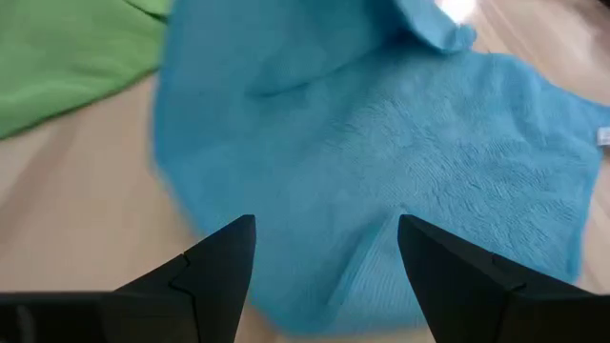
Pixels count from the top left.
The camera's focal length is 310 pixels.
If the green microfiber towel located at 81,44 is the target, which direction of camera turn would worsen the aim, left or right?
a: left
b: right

b

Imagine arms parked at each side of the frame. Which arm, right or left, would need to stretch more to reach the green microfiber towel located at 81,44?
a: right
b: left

a

